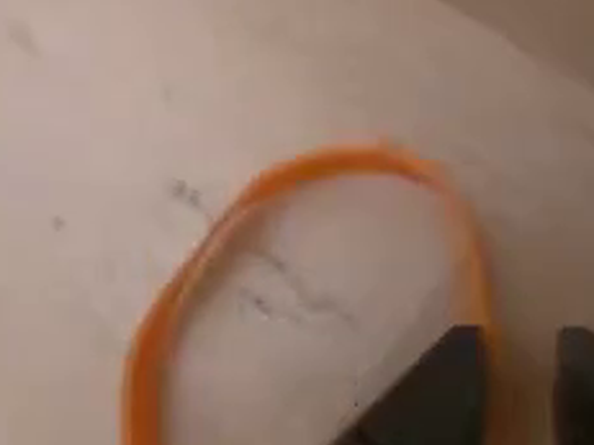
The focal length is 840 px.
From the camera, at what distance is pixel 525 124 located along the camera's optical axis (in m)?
0.10

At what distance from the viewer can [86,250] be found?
0.12 metres

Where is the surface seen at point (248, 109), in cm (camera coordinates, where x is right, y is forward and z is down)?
(-0.6, 11.4, -1.5)

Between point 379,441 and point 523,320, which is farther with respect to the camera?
point 523,320

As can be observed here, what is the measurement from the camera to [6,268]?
4.81 inches

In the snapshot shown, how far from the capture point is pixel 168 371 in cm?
11.3

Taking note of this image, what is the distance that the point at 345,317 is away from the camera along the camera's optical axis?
10.8 cm

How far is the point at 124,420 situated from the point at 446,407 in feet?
0.17

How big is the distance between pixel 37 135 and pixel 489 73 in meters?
0.06

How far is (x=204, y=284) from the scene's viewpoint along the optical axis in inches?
4.45

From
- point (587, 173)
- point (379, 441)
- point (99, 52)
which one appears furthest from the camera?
point (99, 52)

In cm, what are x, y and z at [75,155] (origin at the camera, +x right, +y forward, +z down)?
(-2.9, 12.1, -0.9)

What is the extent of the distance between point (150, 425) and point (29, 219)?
1.30 inches

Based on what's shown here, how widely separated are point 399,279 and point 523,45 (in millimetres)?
34

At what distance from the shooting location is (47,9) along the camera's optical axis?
12.4 centimetres

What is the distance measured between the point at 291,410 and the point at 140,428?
2.0cm

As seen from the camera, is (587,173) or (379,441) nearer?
(379,441)

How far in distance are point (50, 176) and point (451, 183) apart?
0.06m

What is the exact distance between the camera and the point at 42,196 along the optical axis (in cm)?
12.2

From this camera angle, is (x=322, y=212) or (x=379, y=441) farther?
(x=322, y=212)

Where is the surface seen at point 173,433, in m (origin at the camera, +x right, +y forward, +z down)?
(-0.015, 0.112, 0.027)

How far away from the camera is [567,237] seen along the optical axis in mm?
100

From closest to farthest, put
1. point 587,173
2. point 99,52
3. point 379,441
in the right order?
point 379,441 → point 587,173 → point 99,52
